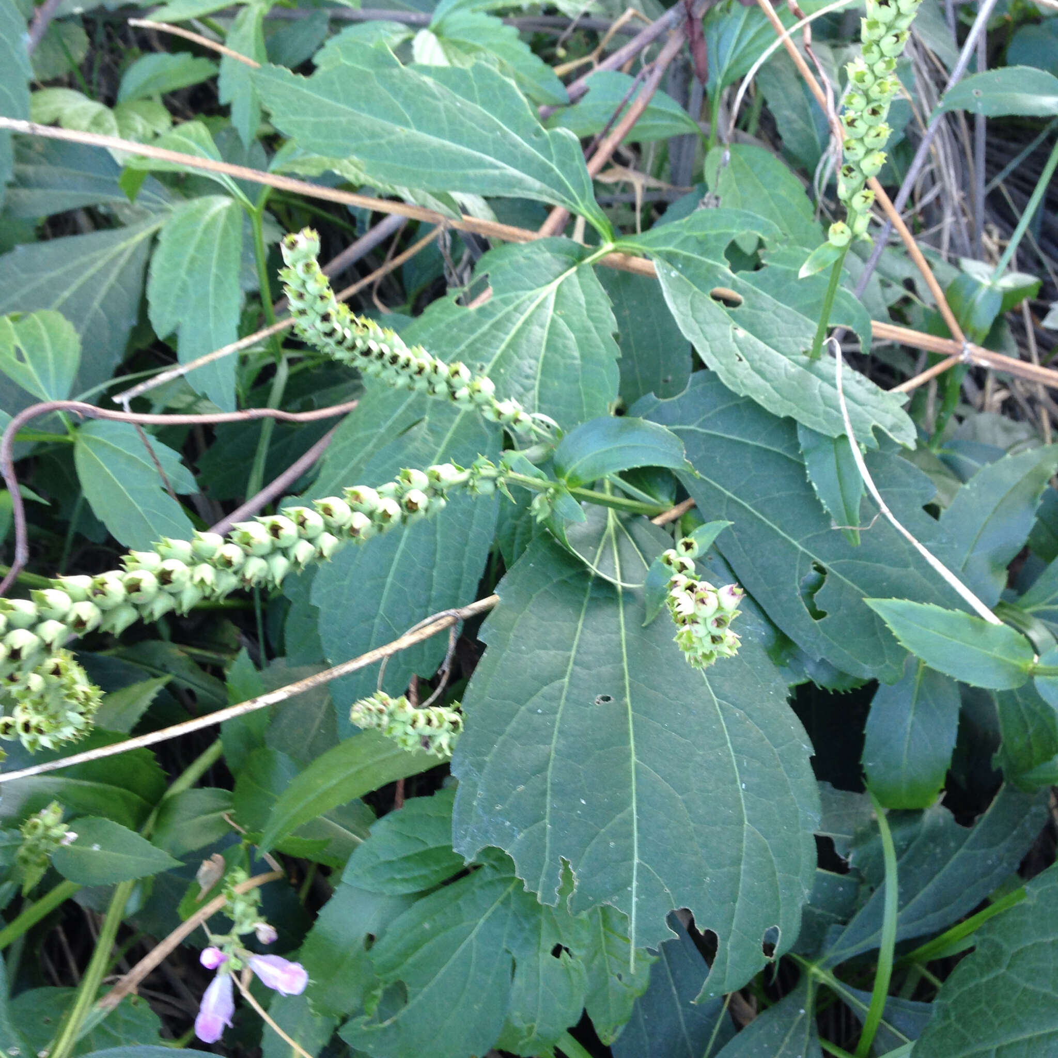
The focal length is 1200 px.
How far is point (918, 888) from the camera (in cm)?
46.7
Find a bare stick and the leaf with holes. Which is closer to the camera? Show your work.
Bare stick: pixel (281, 322), depth: about 50.8 cm
Leaf with holes: pixel (629, 764), depth: about 39.9 cm
Comparison: 39.9 < 50.8
Answer: leaf with holes
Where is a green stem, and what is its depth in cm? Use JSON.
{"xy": [962, 929], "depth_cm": 45.5}
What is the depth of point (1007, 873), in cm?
46.8
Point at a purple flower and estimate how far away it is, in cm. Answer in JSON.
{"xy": [215, 1009], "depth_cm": 39.6}
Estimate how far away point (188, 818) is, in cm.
45.2
